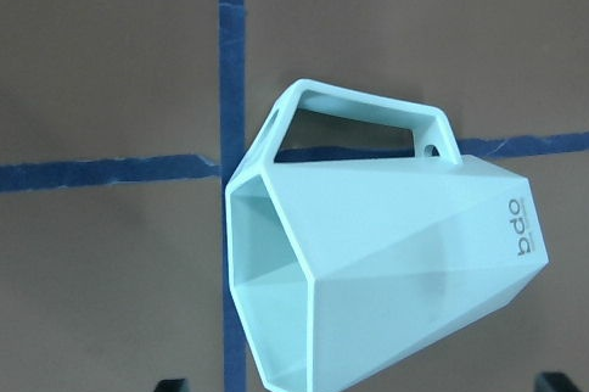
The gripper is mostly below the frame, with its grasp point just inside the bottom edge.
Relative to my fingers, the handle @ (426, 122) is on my right.
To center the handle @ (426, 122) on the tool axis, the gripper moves 3 cm right and 8 cm up.
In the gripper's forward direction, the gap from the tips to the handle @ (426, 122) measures 9 cm.
